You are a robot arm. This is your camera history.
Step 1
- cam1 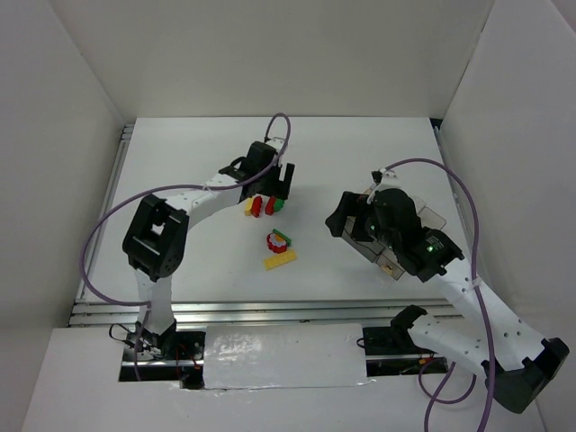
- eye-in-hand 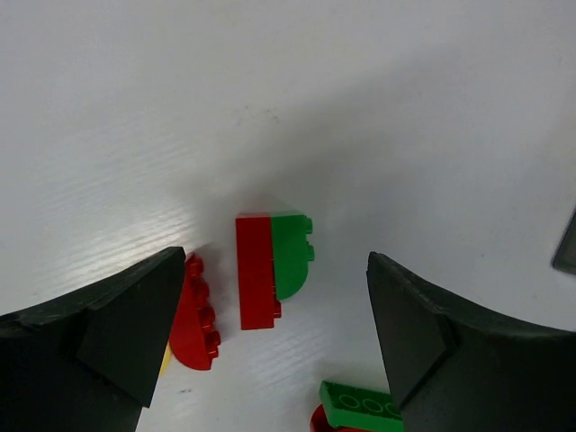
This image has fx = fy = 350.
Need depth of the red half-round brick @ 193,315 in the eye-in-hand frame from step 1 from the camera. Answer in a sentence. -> The camera sees the red half-round brick @ 193,315 in the eye-in-hand frame from step 1 at a depth of 19.5 centimetres.
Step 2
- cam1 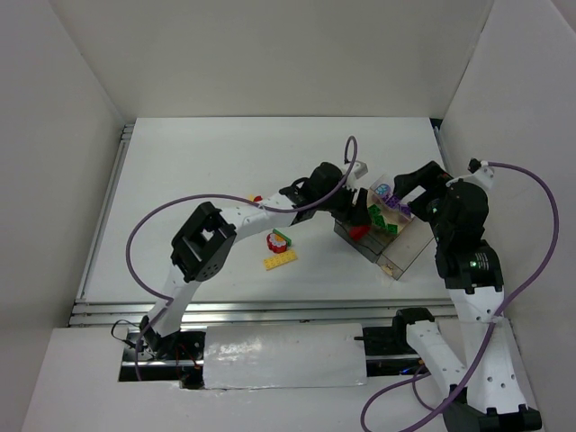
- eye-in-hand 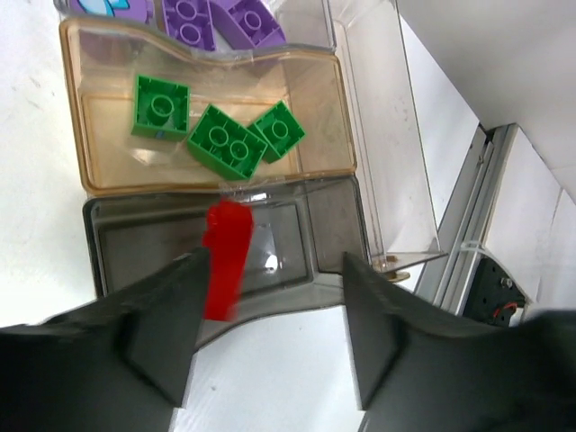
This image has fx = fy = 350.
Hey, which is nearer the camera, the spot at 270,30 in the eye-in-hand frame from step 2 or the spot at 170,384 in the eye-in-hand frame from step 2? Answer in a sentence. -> Weighing the spot at 270,30 in the eye-in-hand frame from step 2 against the spot at 170,384 in the eye-in-hand frame from step 2 for camera distance, the nearer is the spot at 170,384 in the eye-in-hand frame from step 2.
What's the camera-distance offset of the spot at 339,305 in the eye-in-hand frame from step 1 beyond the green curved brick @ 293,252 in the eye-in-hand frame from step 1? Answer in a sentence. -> Compared with the green curved brick @ 293,252 in the eye-in-hand frame from step 1, the spot at 339,305 in the eye-in-hand frame from step 1 is farther from the lens by 3.8 centimetres.
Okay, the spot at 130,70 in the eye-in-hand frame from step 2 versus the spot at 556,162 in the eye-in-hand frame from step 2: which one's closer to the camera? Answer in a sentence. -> Between the spot at 130,70 in the eye-in-hand frame from step 2 and the spot at 556,162 in the eye-in-hand frame from step 2, the lens is nearest to the spot at 130,70 in the eye-in-hand frame from step 2.
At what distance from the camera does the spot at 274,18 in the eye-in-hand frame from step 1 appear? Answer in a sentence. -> The spot at 274,18 in the eye-in-hand frame from step 1 lies at roughly 21.5 centimetres from the camera.
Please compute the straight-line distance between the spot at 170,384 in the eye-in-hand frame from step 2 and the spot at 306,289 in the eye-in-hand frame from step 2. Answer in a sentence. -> The estimated distance from the spot at 306,289 in the eye-in-hand frame from step 2 to the spot at 170,384 in the eye-in-hand frame from step 2 is 17.6 centimetres.
